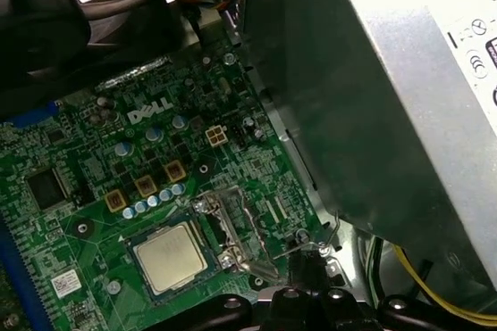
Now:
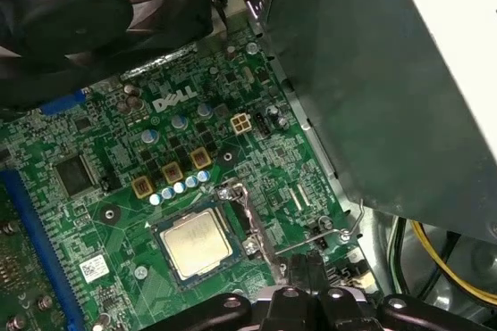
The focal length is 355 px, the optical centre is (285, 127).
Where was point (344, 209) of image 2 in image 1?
[323, 221]
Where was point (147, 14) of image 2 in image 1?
[114, 28]
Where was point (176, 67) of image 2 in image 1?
[152, 78]
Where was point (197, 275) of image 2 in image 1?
[172, 289]
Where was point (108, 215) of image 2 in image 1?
[81, 229]
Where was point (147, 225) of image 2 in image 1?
[120, 238]
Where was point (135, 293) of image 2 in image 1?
[108, 308]
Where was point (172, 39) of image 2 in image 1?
[140, 53]
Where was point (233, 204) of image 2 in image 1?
[209, 217]
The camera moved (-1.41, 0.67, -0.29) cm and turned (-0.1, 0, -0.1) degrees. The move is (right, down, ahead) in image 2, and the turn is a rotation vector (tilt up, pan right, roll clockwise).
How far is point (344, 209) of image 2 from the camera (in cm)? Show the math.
Same point in image 1: (323, 221)
Lens distortion: small
Corrected for the turn = (323, 221) rotated by (0.1, 0, 0.1) degrees = (323, 220)
Disparity in x = 323 − 344 = -21 px
Pixels from centre = 323 − 285 = 38 px
Depth = (focal length × move right − pixels from centre × move ahead) / disparity = (355 × (-1.41) − 38 × (-0.29)) / (-21) = (-500.55 − (-11.02)) / (-21) = -489.53 / (-21) = 23.3 cm
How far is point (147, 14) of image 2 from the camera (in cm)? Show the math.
Same point in image 1: (114, 28)
Lens distortion: small
Corrected for the turn = (114, 28) rotated by (0.1, 0, 0.1) degrees = (114, 27)
Disparity in x = 114 − 147 = -33 px
Pixels from centre = 114 − 285 = -171 px
Depth = (focal length × move right − pixels from centre × move ahead) / disparity = (355 × (-1.41) − (-171) × (-0.29)) / (-33) = (-500.55 − 49.59) / (-33) = -550.14 / (-33) = 16.7 cm
